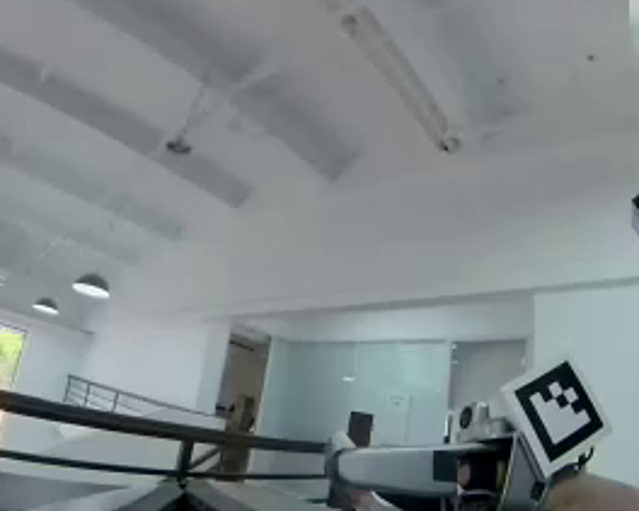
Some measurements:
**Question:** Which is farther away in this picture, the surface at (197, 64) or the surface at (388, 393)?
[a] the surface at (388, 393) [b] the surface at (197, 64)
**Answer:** a

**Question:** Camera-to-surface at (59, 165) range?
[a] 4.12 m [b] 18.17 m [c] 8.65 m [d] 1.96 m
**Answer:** a

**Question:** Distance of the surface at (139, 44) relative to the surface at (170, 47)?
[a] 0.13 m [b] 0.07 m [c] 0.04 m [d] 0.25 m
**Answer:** d

